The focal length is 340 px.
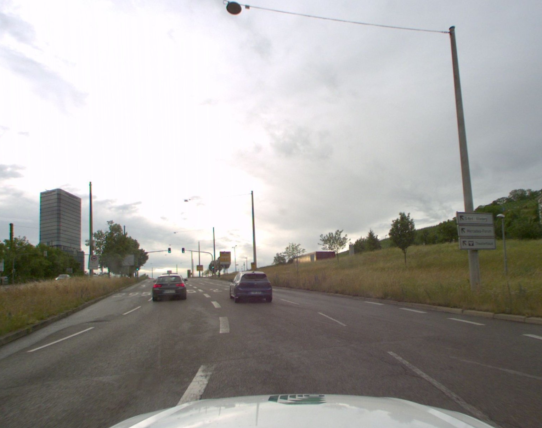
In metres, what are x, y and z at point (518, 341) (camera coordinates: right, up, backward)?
(4.86, -2.45, -6.18)

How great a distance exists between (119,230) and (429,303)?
43749 millimetres

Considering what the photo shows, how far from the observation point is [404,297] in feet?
47.7

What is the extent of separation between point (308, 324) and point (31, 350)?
20.6 feet

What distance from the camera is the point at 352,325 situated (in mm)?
8440

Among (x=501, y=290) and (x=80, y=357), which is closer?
(x=80, y=357)

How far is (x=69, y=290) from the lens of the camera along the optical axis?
19.5 m

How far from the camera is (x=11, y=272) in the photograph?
226 ft

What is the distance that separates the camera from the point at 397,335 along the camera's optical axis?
7046mm

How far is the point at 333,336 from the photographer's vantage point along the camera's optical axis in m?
7.03

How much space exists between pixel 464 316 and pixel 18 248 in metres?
84.5

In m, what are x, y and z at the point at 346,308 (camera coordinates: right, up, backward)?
(2.89, -3.52, -12.56)

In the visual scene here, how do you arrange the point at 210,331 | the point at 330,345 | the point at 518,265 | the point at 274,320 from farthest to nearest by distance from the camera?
the point at 518,265 → the point at 274,320 → the point at 210,331 → the point at 330,345

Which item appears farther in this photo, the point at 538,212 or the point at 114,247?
the point at 114,247

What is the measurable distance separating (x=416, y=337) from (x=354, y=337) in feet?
4.25

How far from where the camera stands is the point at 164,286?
1753 centimetres

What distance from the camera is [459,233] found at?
13.0m

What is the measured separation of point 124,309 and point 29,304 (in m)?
3.60

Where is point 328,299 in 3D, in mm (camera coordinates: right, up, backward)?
(2963, -4264, -16880)

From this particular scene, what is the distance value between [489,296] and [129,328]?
11.7 meters

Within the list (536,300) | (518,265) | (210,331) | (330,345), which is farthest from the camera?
(518,265)

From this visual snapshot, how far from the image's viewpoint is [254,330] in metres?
8.14
